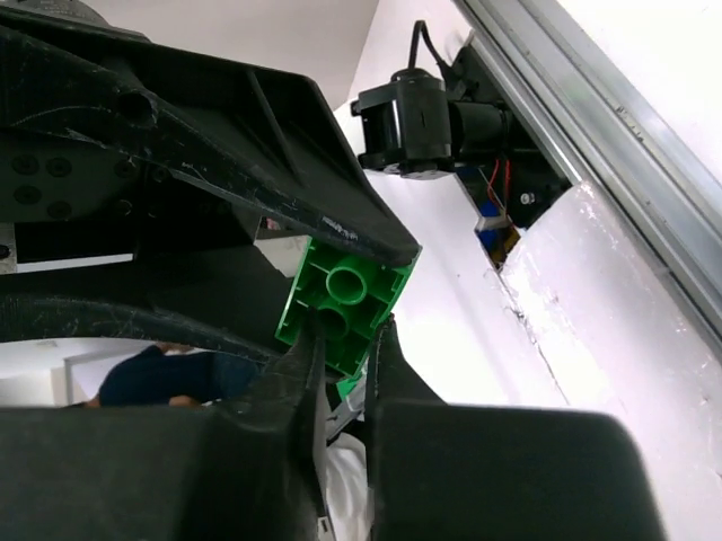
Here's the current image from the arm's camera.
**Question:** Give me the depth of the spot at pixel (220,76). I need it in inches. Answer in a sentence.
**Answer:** The spot at pixel (220,76) sits about 5.2 inches away.

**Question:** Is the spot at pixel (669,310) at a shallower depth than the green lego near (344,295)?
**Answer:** No.

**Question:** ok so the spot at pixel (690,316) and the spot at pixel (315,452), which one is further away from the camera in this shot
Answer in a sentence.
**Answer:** The spot at pixel (690,316), it's more distant.

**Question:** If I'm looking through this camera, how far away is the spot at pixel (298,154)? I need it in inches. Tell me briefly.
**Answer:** Depth: 5.4 inches.

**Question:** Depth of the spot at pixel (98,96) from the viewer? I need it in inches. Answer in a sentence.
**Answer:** That's 4.0 inches.

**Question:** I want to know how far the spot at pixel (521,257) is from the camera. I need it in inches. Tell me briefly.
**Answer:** 17.5 inches.

